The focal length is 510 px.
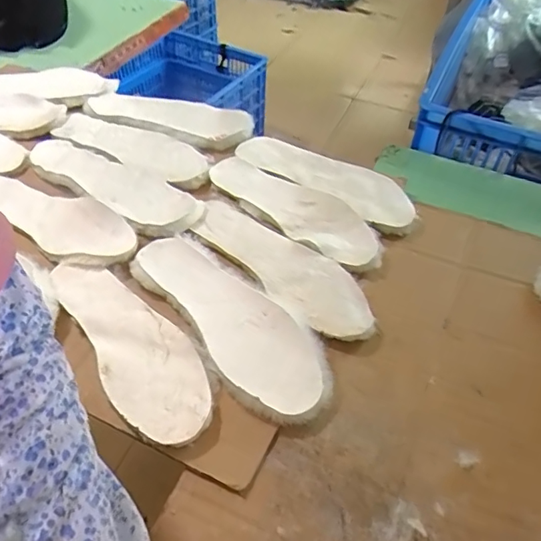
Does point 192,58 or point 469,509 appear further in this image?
point 192,58

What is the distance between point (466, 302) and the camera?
0.62 m

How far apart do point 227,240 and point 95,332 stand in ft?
0.63

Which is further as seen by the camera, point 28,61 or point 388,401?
point 28,61

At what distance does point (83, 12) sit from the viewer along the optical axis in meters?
1.16

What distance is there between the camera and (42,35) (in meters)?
1.01

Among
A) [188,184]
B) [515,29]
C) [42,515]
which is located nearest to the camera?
[42,515]

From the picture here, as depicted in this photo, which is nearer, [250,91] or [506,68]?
[506,68]

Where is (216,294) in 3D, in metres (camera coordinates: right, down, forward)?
(-0.061, 0.027, 0.573)

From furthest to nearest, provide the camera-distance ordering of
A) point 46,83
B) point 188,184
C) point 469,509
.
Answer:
point 46,83 → point 188,184 → point 469,509

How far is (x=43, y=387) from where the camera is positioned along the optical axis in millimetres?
324

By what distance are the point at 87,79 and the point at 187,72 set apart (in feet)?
3.68

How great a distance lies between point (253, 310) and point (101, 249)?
20.7 centimetres

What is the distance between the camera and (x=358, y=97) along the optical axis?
234.5 cm

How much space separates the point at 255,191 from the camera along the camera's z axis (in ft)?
2.34

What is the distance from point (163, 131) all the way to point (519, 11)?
33.34 inches

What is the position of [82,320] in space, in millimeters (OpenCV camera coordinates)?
(-205, 54, 553)

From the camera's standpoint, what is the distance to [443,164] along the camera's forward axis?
2.674ft

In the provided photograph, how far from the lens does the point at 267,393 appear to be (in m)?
0.49

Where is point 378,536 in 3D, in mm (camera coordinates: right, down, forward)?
(91, 225, 428)

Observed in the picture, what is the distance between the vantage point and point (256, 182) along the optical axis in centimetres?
72.7

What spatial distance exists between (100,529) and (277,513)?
177 mm

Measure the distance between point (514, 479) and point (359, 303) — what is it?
0.23 m
